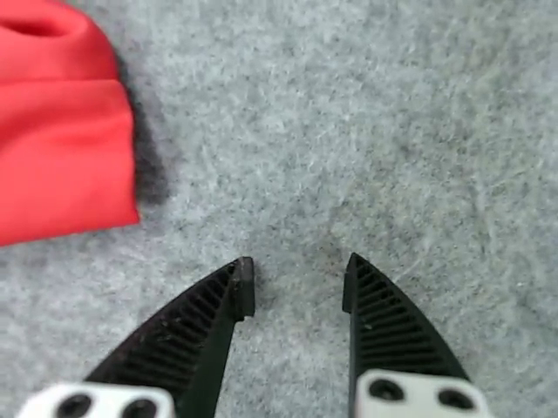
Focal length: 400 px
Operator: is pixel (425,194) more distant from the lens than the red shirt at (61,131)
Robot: yes
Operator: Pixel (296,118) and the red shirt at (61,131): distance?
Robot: 6.4 centimetres
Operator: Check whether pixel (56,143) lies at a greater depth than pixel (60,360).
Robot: no
